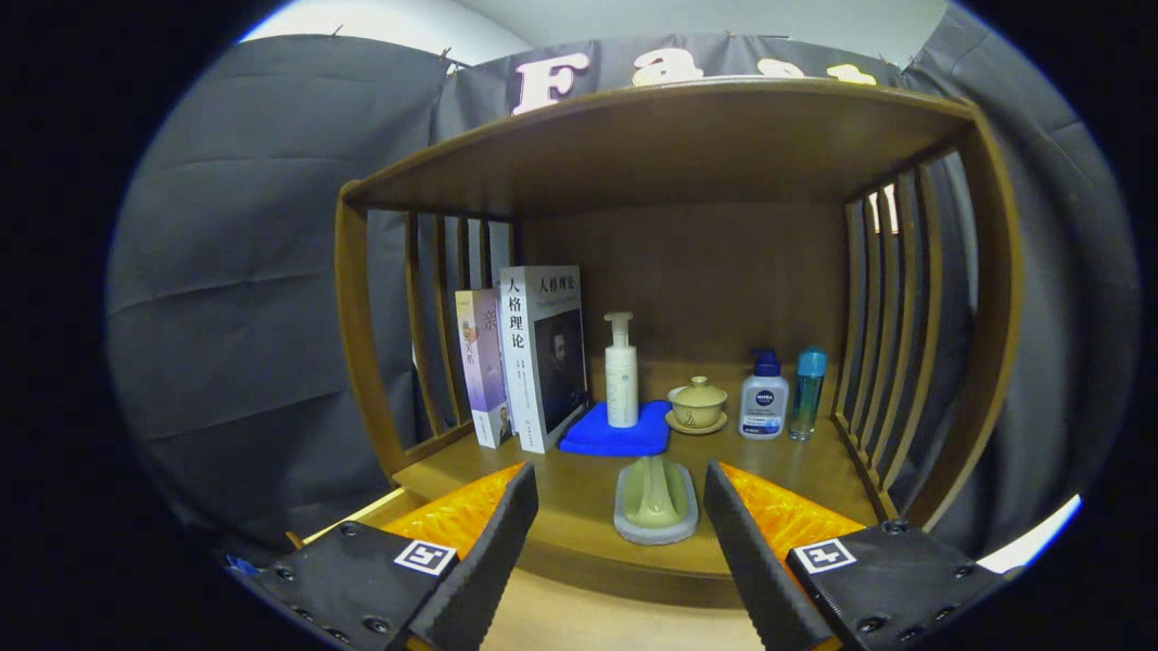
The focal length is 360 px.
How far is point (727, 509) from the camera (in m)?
0.109
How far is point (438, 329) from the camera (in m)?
0.444
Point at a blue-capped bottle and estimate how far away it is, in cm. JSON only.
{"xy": [814, 359], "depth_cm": 39.3}
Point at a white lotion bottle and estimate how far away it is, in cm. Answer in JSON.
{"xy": [621, 354], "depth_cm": 47.2}
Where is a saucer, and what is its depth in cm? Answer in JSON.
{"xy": [722, 419], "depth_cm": 47.7}
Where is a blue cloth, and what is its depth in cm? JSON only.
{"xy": [592, 437], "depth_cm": 43.6}
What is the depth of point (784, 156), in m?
0.266
